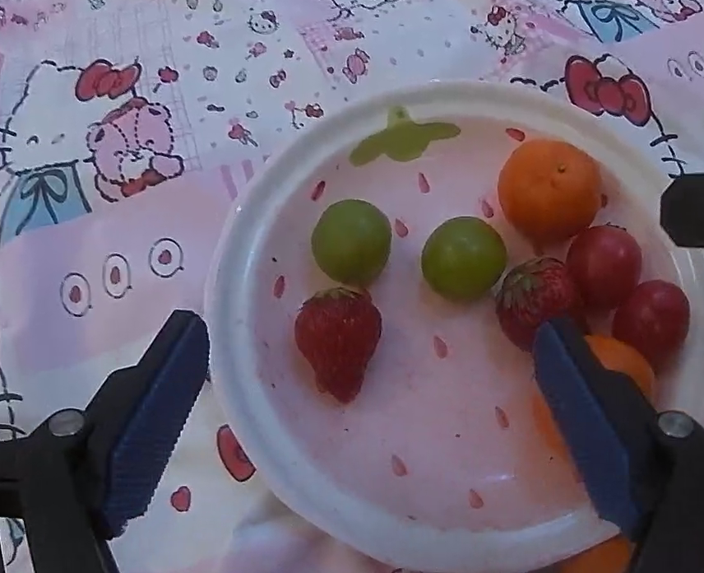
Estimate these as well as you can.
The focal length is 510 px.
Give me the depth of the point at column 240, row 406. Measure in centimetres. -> roughly 16.3 centimetres
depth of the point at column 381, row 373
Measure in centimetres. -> roughly 18.9 centimetres
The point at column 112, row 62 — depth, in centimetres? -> roughly 24.4 centimetres
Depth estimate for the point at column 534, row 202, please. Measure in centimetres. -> roughly 18.4 centimetres
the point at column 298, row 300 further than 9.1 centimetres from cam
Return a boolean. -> true
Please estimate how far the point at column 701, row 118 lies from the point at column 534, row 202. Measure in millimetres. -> roughly 120 millimetres
